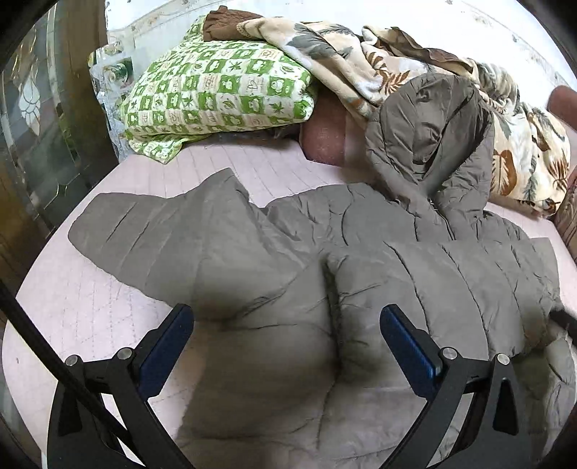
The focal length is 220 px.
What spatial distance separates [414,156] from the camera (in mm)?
333

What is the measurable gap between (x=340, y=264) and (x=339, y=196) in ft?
0.487

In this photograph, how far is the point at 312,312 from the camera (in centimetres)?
17.7

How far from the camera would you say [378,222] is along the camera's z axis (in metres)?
0.257

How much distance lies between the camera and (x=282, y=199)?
0.301 meters

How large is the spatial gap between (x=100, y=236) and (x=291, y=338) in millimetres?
331

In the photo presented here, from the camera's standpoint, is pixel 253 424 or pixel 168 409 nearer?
pixel 253 424

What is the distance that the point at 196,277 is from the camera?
0.179 m

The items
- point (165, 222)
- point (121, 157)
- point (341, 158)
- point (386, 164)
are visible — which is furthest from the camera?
point (121, 157)

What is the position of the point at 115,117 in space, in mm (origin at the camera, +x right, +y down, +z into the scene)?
(-640, -461, 545)

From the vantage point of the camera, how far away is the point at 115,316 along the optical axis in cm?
19.2

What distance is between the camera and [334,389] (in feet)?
0.434

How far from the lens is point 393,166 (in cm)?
29.5

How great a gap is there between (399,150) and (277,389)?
13.09 inches

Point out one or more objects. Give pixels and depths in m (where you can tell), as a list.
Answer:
- green checked pillow (216, 97): 0.334 m
- grey-brown hooded puffer jacket (289, 271): 0.199 m
- leaf-print blanket (361, 61): 0.312 m
- pink quilted bed (72, 307)

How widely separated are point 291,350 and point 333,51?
0.444m

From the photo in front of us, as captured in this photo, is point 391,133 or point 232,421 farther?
point 391,133

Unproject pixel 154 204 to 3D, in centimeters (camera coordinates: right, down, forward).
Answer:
(-21.0, -5.8, 30.4)
